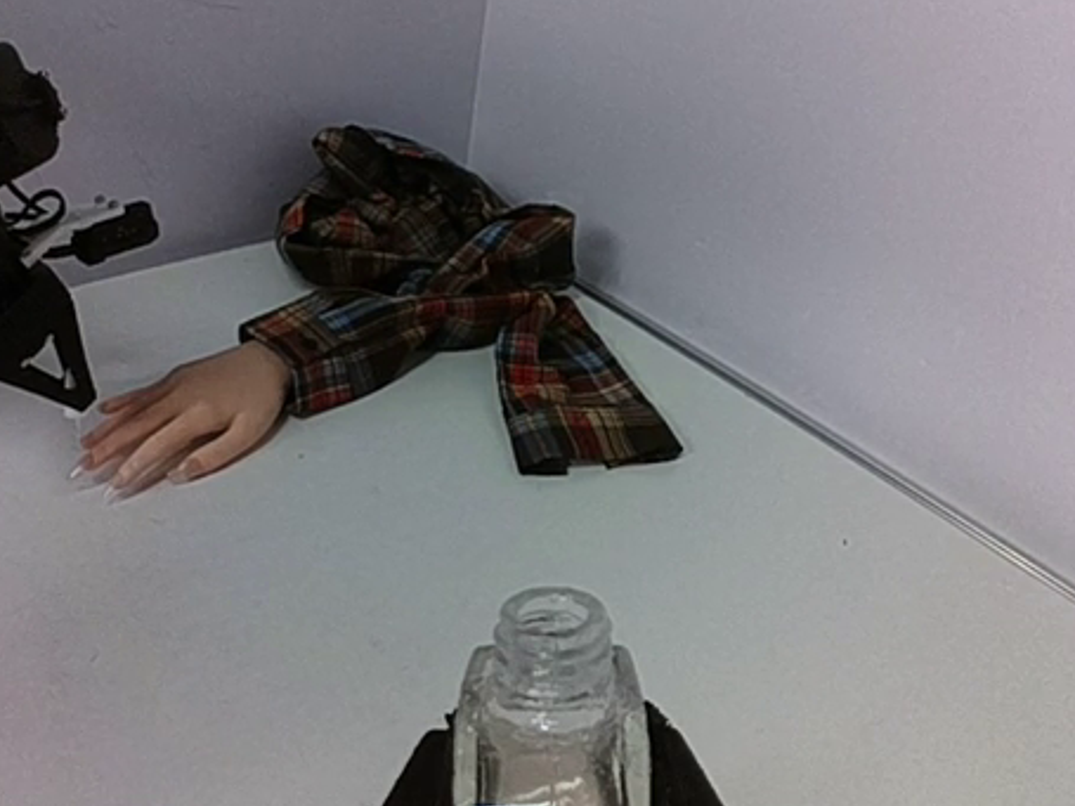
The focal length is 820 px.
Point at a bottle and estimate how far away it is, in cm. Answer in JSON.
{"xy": [554, 743], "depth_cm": 7.5}
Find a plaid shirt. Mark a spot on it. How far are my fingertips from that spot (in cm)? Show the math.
Where the fingertips would meet: at (573, 749), depth: about 9.4 cm
Plaid shirt: at (421, 263), depth: about 74.1 cm
Forward = object depth - fingertip depth = 74.1 - 9.4 = 64.7 cm
Right of the fingertips: about -12.5 cm
Down from the fingertips: about -12.3 cm
Distance = sqrt(forward^2 + right^2 + down^2) = sqrt(64.7^2 + (-12.5)^2 + (-12.3)^2) = 67.0 cm
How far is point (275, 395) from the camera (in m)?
0.57
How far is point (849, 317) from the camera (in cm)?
68.3
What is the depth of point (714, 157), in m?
0.75
